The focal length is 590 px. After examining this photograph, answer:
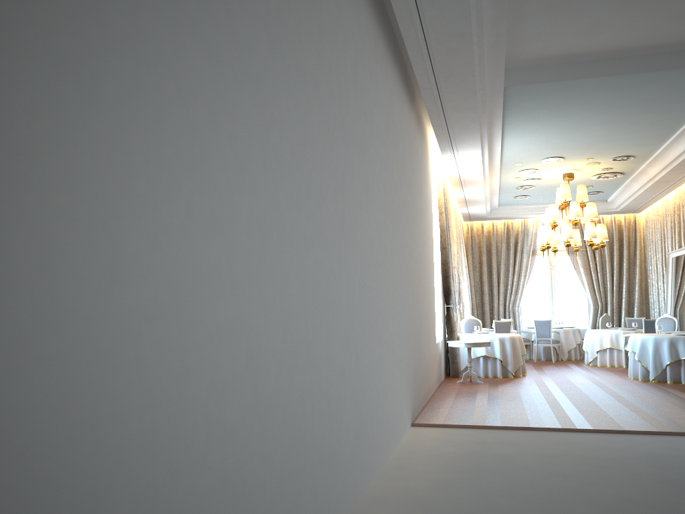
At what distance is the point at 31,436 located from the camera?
1.31 m

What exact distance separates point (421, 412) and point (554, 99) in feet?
15.7

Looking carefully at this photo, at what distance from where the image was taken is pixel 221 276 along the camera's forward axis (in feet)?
7.41

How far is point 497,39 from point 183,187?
5413 millimetres

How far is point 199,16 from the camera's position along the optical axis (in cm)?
215

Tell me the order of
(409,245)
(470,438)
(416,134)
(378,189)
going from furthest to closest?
1. (416,134)
2. (409,245)
3. (470,438)
4. (378,189)

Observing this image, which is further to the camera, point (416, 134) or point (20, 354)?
point (416, 134)

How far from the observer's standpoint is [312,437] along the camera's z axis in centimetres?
329

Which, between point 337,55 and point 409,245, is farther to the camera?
point 409,245

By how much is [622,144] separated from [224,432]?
10.6 metres

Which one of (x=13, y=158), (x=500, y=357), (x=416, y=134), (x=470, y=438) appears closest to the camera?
(x=13, y=158)

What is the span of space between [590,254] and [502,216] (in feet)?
9.08

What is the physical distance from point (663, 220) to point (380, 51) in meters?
12.1

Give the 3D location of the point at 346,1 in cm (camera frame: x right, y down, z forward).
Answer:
(3, -195, 452)

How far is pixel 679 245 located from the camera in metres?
13.8

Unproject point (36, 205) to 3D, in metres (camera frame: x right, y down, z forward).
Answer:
(-0.70, -0.12, 1.35)

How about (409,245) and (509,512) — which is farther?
(409,245)

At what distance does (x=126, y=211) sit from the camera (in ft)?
5.52

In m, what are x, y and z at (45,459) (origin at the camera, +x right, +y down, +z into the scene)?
(-0.68, 0.46, 1.35)

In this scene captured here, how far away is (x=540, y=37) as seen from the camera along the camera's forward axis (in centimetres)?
707

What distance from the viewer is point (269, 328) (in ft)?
8.94

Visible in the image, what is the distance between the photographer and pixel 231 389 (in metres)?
2.30

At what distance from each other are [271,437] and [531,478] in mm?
3007
